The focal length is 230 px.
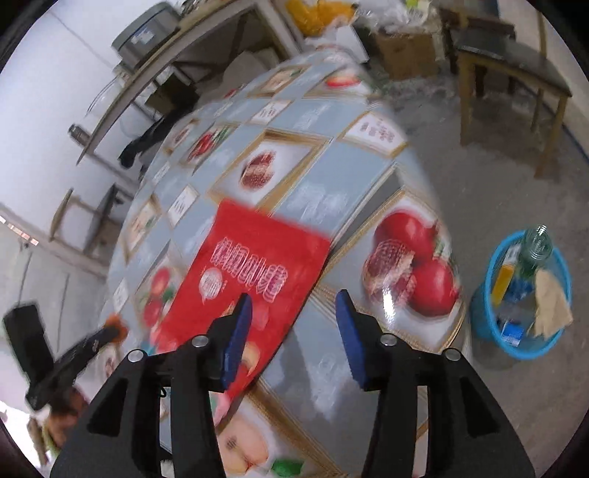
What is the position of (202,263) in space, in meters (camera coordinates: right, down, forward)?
(-0.092, 0.021, 0.221)

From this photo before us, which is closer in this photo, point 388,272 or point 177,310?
point 388,272

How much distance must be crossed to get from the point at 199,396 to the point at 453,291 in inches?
6.10

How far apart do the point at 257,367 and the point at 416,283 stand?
12.9cm

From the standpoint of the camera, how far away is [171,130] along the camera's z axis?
0.602 metres

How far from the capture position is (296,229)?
184mm

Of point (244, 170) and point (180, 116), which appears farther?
point (180, 116)

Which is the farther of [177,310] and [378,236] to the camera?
[177,310]

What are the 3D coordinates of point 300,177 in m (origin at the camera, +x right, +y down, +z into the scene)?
(0.009, -0.065, 0.220)

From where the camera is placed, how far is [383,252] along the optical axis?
0.146 meters

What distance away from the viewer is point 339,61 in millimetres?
324

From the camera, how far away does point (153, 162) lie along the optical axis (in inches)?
20.83

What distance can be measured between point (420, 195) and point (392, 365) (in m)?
0.143

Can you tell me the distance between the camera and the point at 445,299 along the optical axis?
0.392 feet

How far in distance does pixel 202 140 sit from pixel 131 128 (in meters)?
1.292

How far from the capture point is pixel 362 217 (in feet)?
0.543

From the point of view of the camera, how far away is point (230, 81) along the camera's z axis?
957 millimetres
